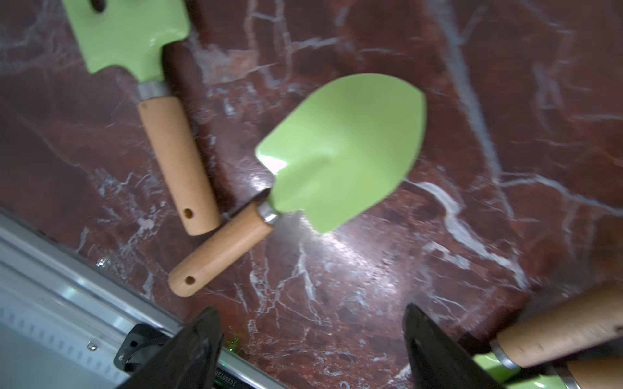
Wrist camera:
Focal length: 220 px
[request] Tell me if the pointed shovel at (340, 151) is further right than the fingers.
1. Yes 2. No
[reply] 1
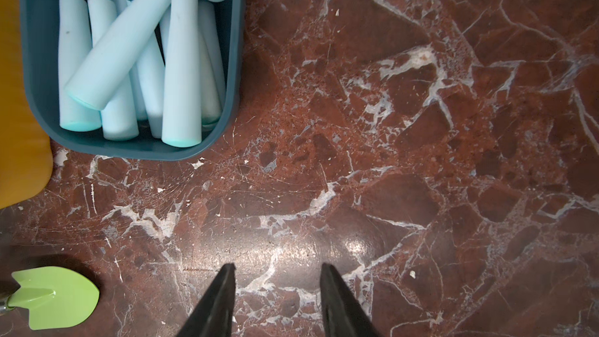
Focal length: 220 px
[request] Tell me if the blue box at (234, 50) is further right than the fingers.
1. No 2. Yes
[reply] 1
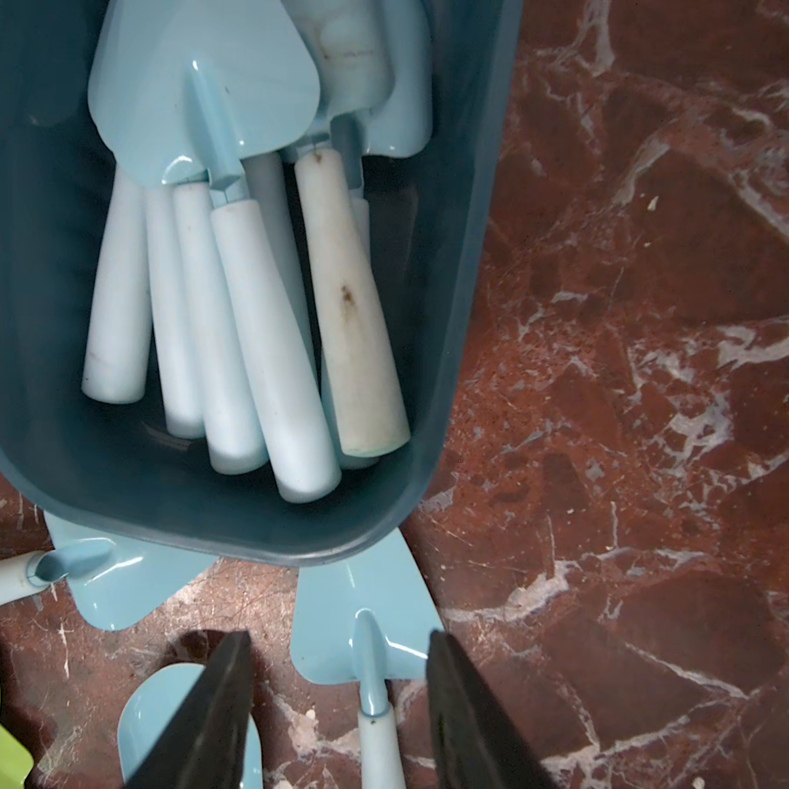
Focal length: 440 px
[request] Tell me if the blue shovels at (267, 340) is further right than the fingers.
1. Yes 2. No
[reply] 2
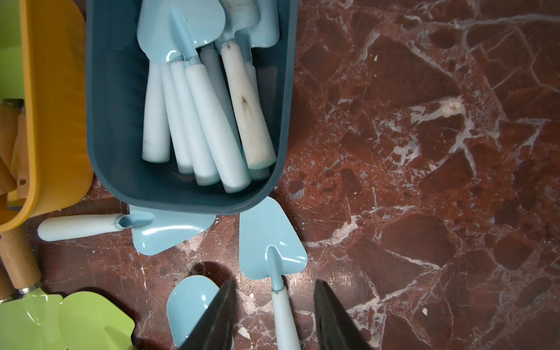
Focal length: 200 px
[request] Tell me if the blue box at (115, 181) is further right than the fingers.
1. No 2. Yes
[reply] 1
